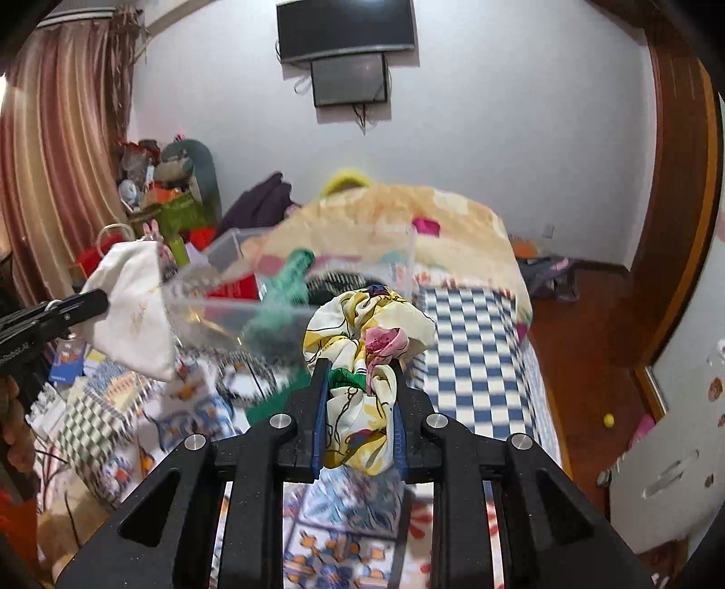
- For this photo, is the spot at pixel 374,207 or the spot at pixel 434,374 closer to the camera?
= spot at pixel 434,374
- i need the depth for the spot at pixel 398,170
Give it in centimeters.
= 146.0
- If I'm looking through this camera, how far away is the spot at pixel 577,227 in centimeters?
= 139.3
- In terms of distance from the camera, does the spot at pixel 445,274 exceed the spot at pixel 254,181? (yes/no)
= No
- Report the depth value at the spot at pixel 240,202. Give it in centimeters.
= 98.1
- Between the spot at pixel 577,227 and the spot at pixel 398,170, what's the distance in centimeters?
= 128.1
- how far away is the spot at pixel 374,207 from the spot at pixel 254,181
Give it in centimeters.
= 117.4
